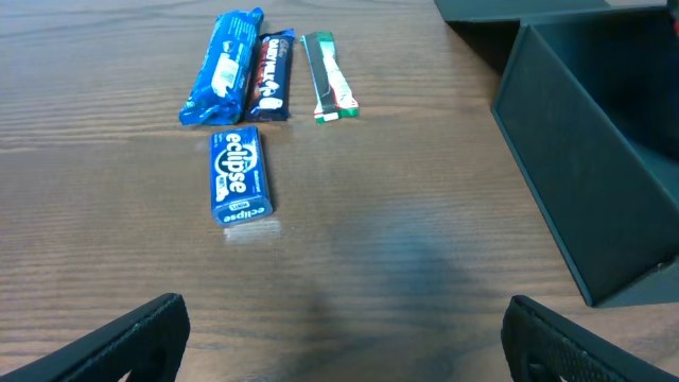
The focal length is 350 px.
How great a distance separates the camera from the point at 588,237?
20.4 centimetres

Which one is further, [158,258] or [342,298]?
[158,258]

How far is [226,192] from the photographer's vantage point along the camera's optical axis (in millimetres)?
236

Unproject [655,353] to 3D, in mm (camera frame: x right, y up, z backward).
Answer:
(169, -87, -184)

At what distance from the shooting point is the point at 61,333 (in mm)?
207

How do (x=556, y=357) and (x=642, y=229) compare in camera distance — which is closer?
(x=556, y=357)

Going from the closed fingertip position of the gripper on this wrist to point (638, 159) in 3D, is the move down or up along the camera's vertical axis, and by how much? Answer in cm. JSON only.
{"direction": "up", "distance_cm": 4.9}

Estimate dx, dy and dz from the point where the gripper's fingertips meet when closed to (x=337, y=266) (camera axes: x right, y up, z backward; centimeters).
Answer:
(-0.2, -1.5, -13.0)

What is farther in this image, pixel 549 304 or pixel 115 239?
pixel 115 239

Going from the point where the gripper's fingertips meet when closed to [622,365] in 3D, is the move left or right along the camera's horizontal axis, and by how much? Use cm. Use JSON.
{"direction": "right", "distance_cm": 4.8}

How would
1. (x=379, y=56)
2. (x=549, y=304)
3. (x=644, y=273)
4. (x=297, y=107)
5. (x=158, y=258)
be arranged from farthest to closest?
(x=379, y=56), (x=297, y=107), (x=158, y=258), (x=549, y=304), (x=644, y=273)

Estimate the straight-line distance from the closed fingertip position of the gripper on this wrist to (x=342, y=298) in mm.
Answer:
121

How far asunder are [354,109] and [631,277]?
22.1 centimetres

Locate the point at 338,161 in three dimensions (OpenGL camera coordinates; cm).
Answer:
(-0.3, 2.4, -28.0)

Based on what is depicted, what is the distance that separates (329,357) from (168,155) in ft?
0.702

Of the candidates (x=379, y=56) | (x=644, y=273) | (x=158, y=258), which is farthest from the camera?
(x=379, y=56)

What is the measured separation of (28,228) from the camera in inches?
10.04

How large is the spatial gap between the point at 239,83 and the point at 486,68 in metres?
0.241

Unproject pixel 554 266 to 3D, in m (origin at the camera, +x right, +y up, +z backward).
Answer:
(0.135, -0.048, -0.217)

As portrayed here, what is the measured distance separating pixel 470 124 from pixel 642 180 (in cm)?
14.8

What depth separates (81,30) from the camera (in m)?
0.439

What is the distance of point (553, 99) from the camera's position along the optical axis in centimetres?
22.1

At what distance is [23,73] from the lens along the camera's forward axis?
0.384 meters

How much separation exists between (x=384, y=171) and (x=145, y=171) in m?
0.196

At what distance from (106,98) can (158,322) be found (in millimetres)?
354

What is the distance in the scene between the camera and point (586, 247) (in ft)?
0.676

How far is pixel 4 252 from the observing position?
0.244 meters
